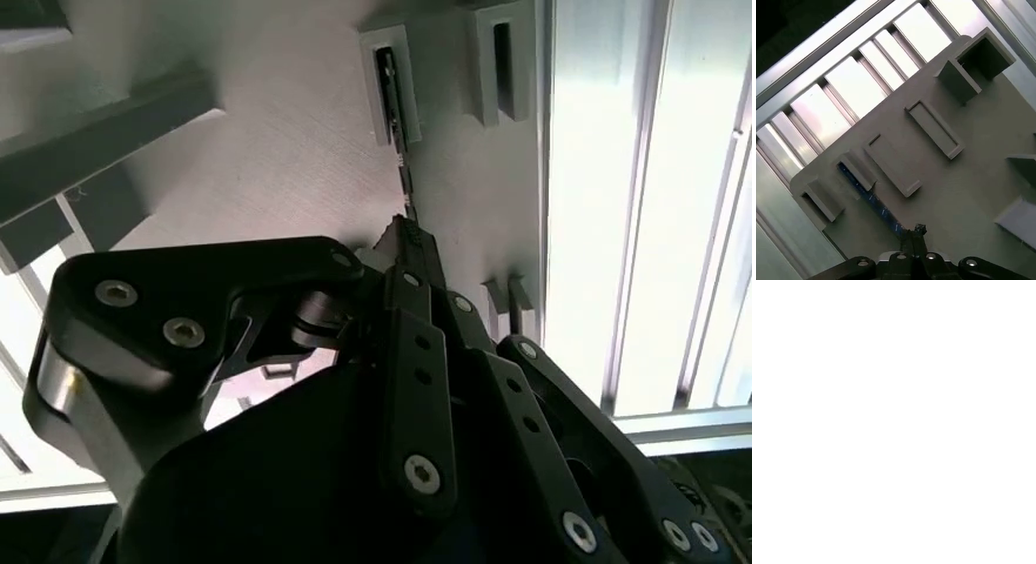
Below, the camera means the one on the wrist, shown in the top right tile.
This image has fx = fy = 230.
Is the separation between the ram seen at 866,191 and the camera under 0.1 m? No.
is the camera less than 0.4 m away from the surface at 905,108 Yes.
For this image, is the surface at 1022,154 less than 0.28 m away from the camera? Yes.
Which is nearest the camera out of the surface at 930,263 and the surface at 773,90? The surface at 930,263.
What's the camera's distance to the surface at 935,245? 0.197 m.
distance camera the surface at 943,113 0.200 m.
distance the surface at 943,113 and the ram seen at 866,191 0.092 m.
